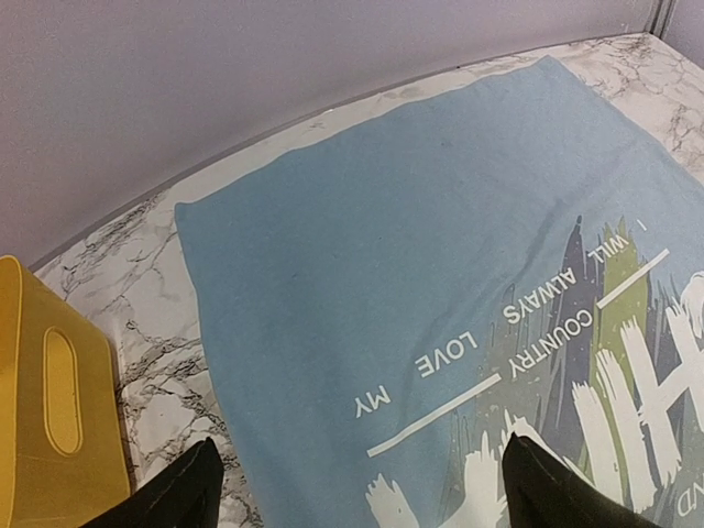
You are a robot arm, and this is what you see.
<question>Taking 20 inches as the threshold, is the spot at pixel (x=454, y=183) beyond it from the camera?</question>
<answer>No.</answer>
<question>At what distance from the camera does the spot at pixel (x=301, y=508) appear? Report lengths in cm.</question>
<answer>Roughly 19.3 centimeters.</answer>
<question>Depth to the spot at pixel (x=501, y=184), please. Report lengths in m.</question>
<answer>Roughly 0.291 meters.</answer>
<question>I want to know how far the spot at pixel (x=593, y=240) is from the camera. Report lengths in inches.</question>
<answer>Roughly 9.9 inches.</answer>
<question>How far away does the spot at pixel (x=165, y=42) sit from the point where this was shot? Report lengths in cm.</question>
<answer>Roughly 27.0 centimeters.</answer>
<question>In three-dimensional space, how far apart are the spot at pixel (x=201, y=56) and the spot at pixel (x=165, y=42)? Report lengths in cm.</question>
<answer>Roughly 4.0 centimeters.</answer>
